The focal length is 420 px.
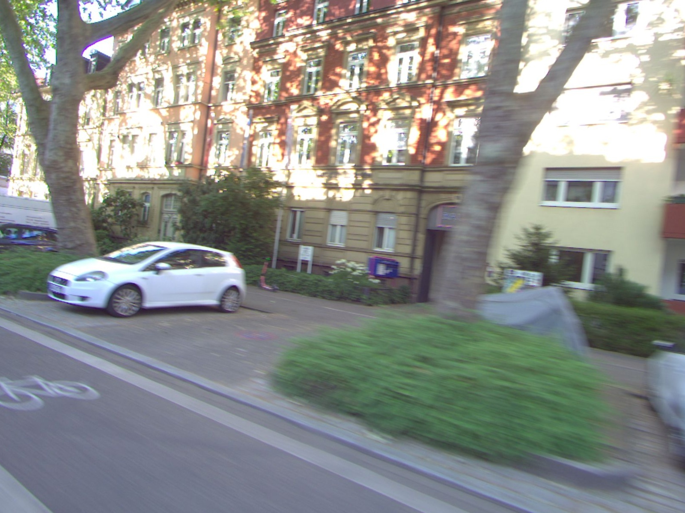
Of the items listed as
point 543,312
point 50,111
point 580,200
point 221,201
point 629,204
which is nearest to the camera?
point 543,312

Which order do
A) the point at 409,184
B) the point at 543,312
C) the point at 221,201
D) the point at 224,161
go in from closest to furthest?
the point at 543,312, the point at 409,184, the point at 221,201, the point at 224,161

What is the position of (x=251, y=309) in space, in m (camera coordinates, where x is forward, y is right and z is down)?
(11.27, -2.40, 1.36)

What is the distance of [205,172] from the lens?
20766 millimetres

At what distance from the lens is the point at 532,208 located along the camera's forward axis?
15.2 metres

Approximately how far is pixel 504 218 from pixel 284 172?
13630 millimetres

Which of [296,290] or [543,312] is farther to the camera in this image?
[296,290]

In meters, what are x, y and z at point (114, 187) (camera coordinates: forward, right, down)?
(28.73, -15.21, -4.42)

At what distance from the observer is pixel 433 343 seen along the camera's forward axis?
477 cm

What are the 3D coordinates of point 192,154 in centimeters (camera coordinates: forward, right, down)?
(2486, -866, -568)

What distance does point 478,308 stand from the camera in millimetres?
5594

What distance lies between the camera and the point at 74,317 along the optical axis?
7646mm

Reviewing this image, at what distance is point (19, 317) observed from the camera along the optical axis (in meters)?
7.44

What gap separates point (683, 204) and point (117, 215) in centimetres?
2792

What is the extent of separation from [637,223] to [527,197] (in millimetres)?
3516

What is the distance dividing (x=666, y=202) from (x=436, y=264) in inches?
347

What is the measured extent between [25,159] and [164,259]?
1487 inches

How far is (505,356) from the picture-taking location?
4619mm

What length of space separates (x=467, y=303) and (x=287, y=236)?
16.5 meters

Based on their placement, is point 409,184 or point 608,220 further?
point 409,184

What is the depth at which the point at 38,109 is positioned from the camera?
10.4 meters

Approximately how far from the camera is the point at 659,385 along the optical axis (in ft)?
18.7

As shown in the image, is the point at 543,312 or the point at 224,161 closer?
the point at 543,312
